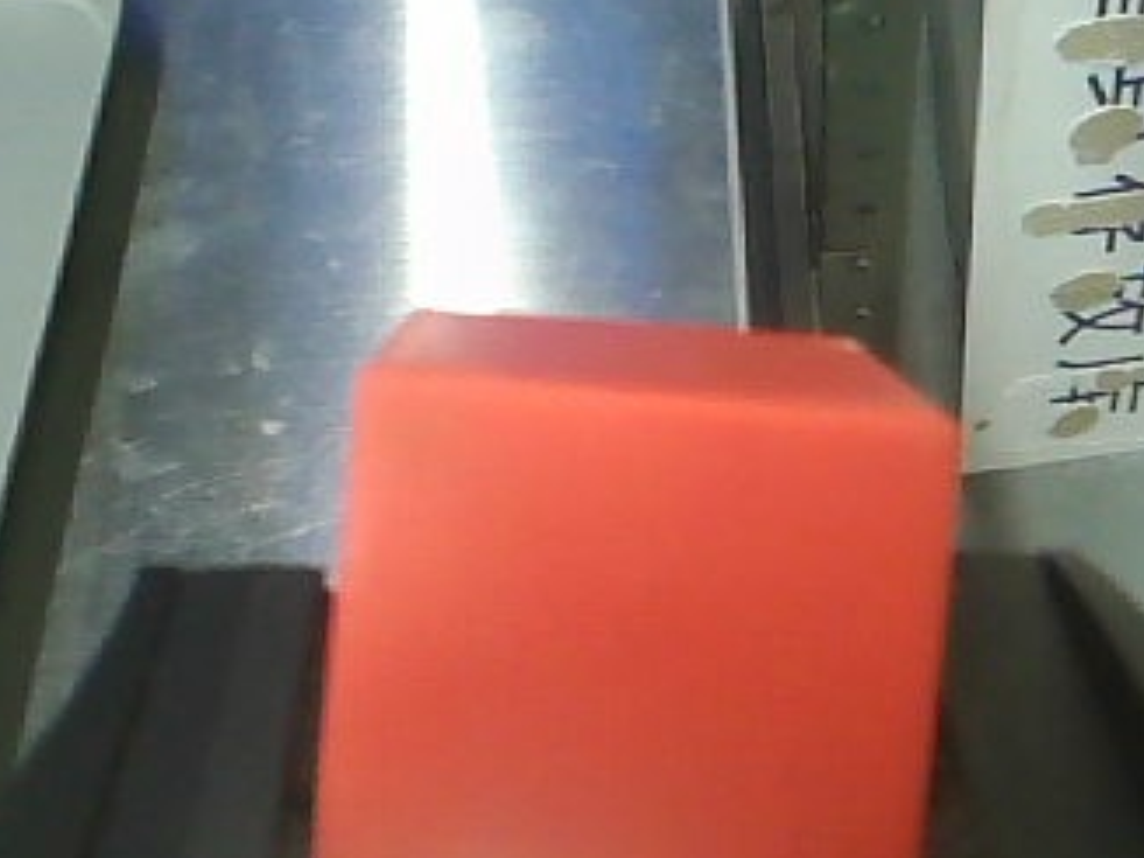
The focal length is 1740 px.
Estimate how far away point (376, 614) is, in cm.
9.2
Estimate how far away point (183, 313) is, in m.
0.354
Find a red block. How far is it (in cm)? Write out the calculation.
Position in the image: (634, 621)
Edge pixels: (331, 631), (938, 685)
Apparent size = sqrt((938 - 331)^2 + (685 - 631)^2) = 609 px
True size: about 3.2 cm
Distance = focal length * true size / apparent size = 1740 * 3.2 / 609 = 9.1 cm
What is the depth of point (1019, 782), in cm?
8.9
